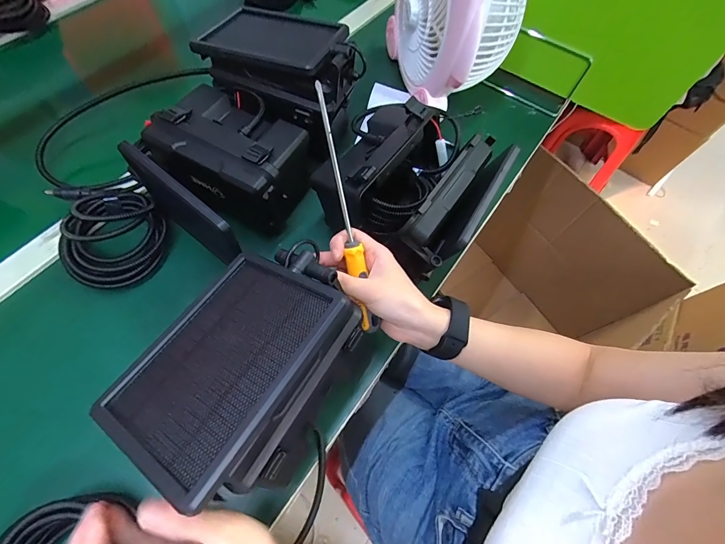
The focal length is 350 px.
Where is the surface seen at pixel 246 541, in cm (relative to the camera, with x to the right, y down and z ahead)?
(-8.4, 19.5, 25.7)

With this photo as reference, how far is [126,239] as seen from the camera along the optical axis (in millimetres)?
437

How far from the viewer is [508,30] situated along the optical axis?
0.471 m

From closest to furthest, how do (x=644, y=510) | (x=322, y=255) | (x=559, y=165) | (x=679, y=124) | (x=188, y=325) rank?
(x=644, y=510) < (x=188, y=325) < (x=322, y=255) < (x=559, y=165) < (x=679, y=124)

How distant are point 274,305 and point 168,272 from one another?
0.224 m

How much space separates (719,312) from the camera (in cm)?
78.3

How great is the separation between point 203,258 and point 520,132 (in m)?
0.532

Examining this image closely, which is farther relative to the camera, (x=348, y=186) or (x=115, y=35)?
(x=115, y=35)

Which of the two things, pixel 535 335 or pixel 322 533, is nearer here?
pixel 535 335

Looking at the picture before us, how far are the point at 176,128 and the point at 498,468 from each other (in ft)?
1.727

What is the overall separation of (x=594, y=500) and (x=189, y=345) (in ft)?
0.982

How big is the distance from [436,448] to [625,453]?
0.261 metres

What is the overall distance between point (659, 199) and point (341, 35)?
1.445 meters

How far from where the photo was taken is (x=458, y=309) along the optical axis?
0.370 metres

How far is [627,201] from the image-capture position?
1.296 m

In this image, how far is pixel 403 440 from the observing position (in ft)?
1.591

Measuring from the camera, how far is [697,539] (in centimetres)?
17.4

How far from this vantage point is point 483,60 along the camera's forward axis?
48.8 centimetres

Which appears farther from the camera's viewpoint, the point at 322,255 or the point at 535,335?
the point at 535,335

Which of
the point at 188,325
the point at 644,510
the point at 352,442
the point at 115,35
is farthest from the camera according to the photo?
the point at 115,35

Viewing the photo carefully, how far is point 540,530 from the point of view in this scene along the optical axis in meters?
0.240

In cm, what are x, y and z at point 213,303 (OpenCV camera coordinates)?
(-12.3, 2.6, 29.4)

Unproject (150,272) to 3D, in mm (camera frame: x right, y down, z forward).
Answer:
(-257, 1, 430)
